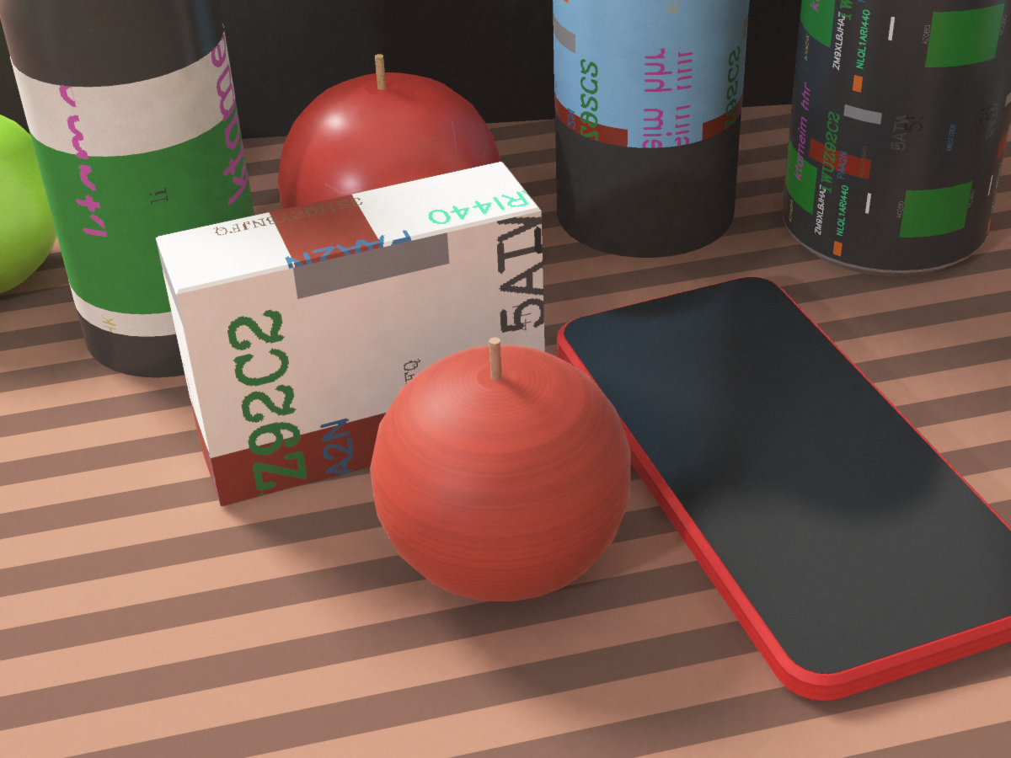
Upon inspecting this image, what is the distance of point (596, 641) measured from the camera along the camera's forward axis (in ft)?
1.116

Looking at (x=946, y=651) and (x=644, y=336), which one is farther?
(x=644, y=336)

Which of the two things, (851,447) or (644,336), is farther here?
(644,336)

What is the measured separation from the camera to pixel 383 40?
20.68 inches

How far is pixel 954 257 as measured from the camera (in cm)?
45.1

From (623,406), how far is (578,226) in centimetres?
9.9

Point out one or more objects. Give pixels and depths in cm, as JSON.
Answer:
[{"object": "phone", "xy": [799, 487], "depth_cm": 36.8}]

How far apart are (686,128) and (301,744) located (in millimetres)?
224

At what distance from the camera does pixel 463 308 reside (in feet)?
1.224

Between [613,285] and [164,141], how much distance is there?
148 millimetres

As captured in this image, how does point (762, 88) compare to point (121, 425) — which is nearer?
point (121, 425)

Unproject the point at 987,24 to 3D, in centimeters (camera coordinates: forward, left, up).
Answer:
(40.4, -13.4, 9.8)

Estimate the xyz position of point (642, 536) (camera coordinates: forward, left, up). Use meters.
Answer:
(0.367, -0.035, -0.040)

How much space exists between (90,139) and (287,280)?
76 mm

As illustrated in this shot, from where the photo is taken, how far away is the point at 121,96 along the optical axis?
0.374m

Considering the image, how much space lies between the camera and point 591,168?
0.458 meters

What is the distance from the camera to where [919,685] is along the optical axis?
32.6 centimetres

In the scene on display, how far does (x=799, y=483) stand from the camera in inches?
14.53
